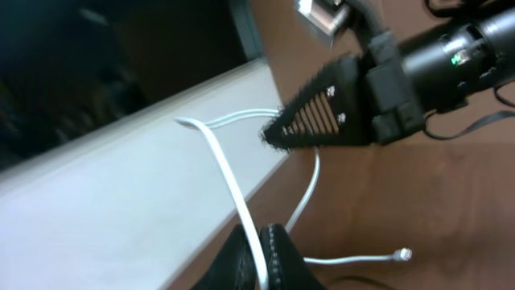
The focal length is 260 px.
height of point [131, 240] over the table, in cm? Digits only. 14.4
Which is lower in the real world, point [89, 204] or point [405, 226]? point [405, 226]
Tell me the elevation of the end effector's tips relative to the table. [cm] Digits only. 38.5
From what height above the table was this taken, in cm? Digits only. 44.9
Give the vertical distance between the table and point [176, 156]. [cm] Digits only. 25.1
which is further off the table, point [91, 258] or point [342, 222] point [91, 258]
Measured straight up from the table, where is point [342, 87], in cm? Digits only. 40.3
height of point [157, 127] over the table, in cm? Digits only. 33.5
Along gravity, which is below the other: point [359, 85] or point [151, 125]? point [151, 125]
